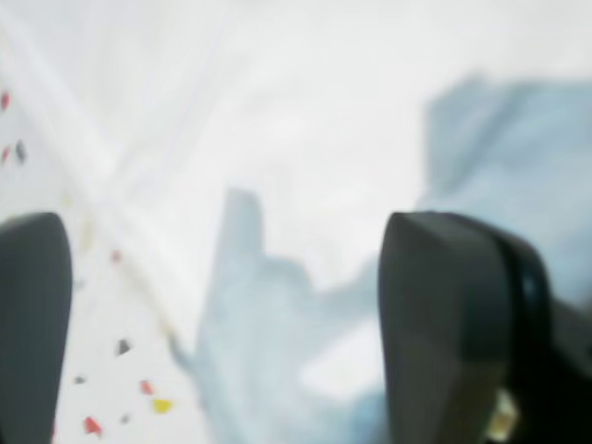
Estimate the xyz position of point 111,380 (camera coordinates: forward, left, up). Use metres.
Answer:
(0.238, 0.073, -0.062)

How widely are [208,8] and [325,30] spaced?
0.04 m

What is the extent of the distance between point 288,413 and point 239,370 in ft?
0.07

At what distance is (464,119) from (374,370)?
0.219 ft

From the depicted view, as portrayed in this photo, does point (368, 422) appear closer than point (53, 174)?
Yes

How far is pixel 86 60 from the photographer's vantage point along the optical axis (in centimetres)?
23.0

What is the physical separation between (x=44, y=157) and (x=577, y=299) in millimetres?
201

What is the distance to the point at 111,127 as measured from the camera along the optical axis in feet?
0.74

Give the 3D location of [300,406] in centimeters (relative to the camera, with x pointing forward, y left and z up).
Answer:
(18.3, -0.1, -5.5)

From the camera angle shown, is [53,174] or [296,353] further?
[53,174]

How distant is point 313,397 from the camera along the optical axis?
181mm

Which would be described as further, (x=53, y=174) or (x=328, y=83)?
(x=53, y=174)

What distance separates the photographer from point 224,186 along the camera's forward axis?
0.640 ft

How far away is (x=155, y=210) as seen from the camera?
0.705ft

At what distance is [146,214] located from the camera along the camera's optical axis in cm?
21.8

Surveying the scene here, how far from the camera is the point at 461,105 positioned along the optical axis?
0.15 m

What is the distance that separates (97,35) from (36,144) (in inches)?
2.25

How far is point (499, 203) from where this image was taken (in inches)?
5.84

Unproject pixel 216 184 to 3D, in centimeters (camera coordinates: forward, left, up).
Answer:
(19.7, 2.5, 1.1)

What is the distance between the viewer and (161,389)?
0.725 ft

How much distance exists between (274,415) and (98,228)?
0.10 metres
